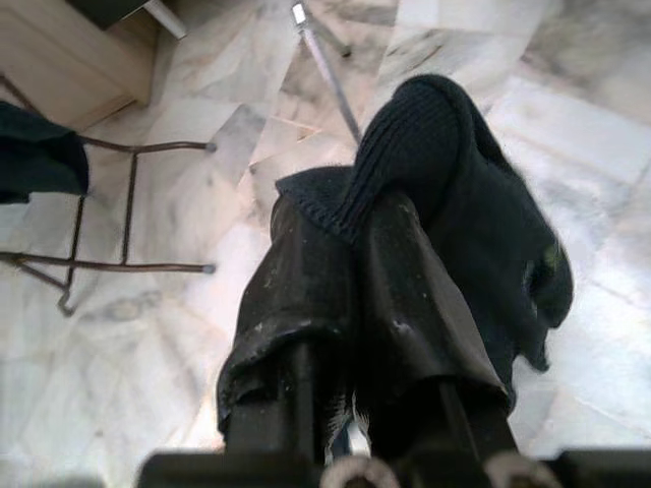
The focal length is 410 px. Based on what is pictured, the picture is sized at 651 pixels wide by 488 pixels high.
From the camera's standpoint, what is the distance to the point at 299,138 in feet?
3.715

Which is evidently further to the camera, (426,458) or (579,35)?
(579,35)

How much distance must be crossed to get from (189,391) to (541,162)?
100.3 centimetres

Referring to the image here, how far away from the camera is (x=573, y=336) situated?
2.377 ft

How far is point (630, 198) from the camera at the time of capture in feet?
2.437

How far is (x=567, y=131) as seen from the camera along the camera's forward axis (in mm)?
831

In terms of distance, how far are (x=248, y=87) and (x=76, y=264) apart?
71.5 centimetres

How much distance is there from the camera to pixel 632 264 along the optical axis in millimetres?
714

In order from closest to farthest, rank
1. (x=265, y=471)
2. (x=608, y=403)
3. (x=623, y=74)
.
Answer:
(x=265, y=471) < (x=608, y=403) < (x=623, y=74)

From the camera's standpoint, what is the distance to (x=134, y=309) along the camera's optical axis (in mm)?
1264

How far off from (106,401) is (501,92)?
1347mm

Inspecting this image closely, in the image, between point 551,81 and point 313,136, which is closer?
point 551,81

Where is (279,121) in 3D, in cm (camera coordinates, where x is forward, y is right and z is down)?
(118.6, -13.4, -34.1)

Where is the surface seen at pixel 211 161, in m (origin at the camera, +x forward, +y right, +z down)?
(1.275, -0.354, -0.244)

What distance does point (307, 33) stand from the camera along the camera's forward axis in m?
0.801

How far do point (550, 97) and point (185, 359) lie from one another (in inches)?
42.85

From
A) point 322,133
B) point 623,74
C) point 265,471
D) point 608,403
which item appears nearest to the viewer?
point 265,471

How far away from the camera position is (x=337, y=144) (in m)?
1.068

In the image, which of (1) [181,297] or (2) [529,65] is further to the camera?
(1) [181,297]

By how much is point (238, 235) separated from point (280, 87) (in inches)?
18.18

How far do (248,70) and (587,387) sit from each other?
4.006 feet

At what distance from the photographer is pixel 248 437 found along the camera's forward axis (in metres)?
0.079

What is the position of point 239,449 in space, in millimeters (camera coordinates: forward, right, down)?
(76, -16, 39)
